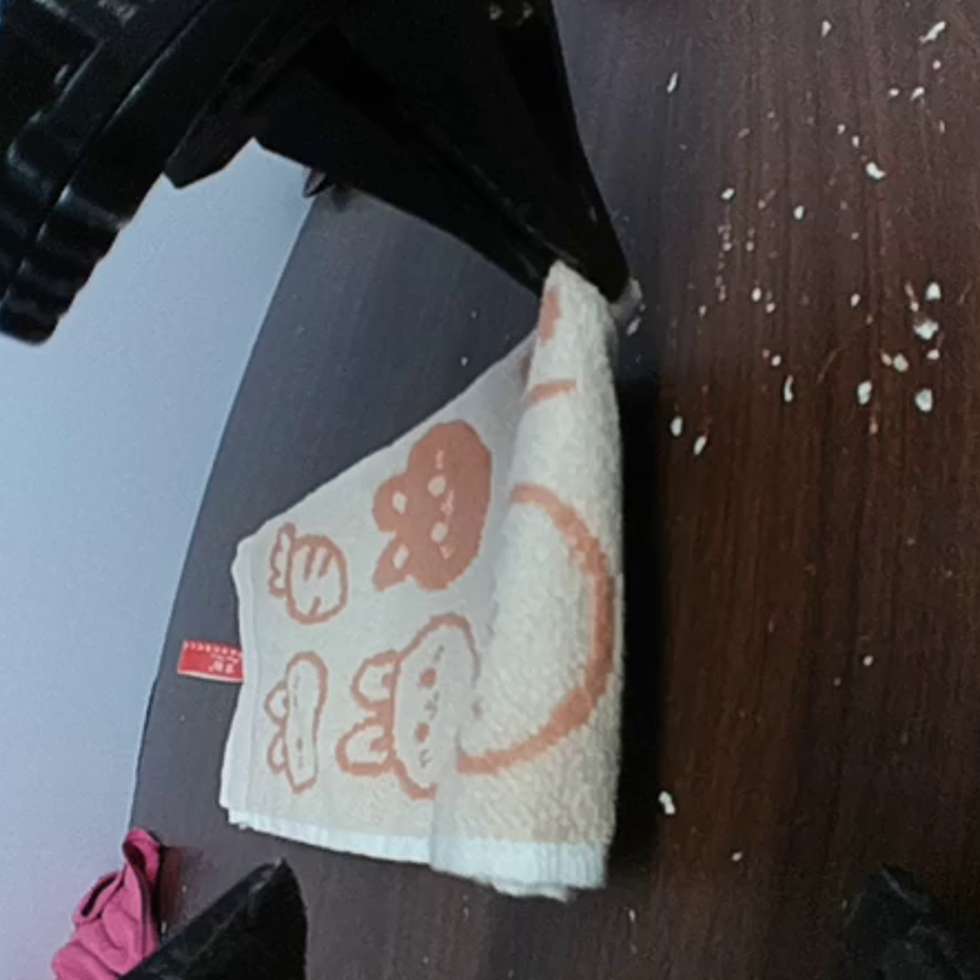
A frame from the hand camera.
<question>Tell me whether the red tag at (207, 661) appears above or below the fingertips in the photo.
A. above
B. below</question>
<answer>A</answer>
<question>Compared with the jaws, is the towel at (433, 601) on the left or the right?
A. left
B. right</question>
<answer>A</answer>
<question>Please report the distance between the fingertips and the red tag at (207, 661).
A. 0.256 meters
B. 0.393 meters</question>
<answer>B</answer>
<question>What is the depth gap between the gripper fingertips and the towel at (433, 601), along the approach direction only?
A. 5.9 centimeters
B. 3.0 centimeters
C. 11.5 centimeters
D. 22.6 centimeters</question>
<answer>C</answer>
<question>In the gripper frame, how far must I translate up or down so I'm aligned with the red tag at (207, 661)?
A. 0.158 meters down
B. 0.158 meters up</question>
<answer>A</answer>
